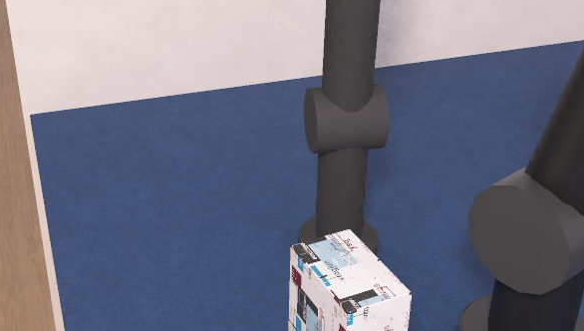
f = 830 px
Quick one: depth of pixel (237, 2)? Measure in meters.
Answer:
Its depth is about 1.329 m.
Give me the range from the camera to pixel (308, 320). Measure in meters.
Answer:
Pixel (308, 320) sits about 0.740 m away.
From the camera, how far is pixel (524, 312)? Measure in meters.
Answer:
It's about 0.792 m away.
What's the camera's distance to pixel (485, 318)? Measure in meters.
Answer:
It's 0.865 m away.
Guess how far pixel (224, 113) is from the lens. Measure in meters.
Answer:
Looks like 1.320 m.
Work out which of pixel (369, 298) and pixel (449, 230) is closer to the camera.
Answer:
Pixel (369, 298) is closest.
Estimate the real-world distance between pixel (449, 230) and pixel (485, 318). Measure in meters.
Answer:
Roughly 0.206 m in a straight line.
